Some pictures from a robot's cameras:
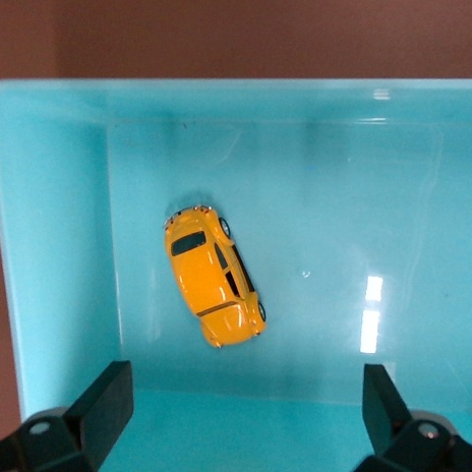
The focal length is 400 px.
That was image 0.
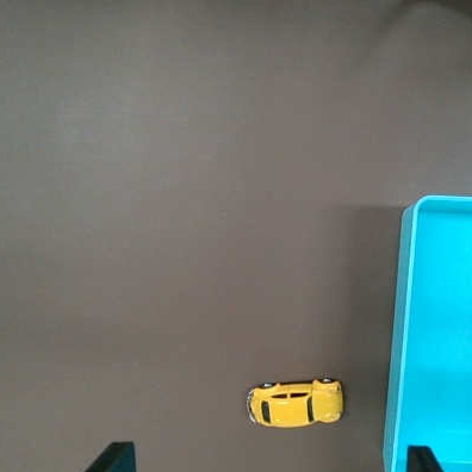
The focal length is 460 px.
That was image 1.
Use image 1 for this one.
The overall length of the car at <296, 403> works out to 0.108 meters.
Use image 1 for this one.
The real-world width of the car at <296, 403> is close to 0.050 meters.
